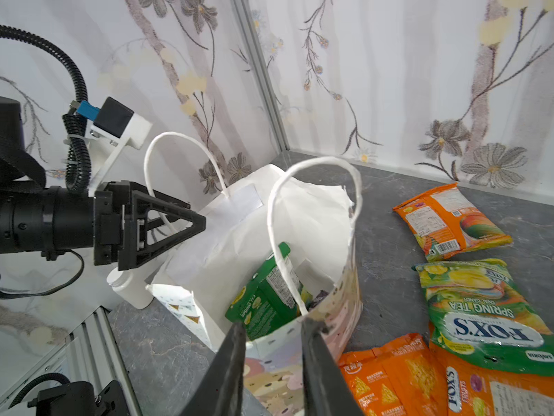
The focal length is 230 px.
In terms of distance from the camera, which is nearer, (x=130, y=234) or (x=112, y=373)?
(x=130, y=234)

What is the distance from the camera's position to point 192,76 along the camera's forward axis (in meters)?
0.611

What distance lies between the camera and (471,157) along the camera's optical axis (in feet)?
1.712

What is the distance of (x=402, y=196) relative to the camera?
55.6cm

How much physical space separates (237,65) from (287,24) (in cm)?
17.8

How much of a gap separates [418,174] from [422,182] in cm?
5.3

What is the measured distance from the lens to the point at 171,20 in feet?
1.771

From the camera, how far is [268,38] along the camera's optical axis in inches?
25.93

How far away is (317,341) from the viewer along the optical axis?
0.265 ft

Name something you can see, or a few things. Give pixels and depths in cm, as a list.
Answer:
- green packet (261, 299): 35.1 cm

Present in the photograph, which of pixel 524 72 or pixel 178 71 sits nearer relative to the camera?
pixel 524 72

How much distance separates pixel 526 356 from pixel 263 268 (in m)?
0.330

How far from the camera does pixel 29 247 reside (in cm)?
20.9

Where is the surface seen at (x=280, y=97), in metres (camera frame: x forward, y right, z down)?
(0.771, 0.012, -0.346)

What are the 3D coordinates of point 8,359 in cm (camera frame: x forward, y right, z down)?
(50.6, -58.0, 30.5)

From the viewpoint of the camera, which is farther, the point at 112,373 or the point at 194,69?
the point at 194,69

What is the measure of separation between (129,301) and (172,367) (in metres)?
0.192

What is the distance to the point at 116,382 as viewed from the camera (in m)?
0.450
